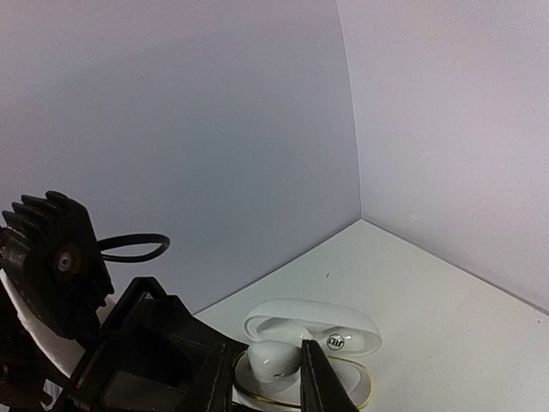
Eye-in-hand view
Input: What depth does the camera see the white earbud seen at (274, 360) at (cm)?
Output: 8.5 cm.
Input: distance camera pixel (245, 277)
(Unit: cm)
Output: 59.6 cm.
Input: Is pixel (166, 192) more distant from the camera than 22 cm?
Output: Yes.
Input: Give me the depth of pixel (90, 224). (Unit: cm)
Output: 9.8 cm.
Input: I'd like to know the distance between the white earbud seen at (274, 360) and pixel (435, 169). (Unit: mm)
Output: 532 mm.
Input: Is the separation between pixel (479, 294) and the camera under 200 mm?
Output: No.
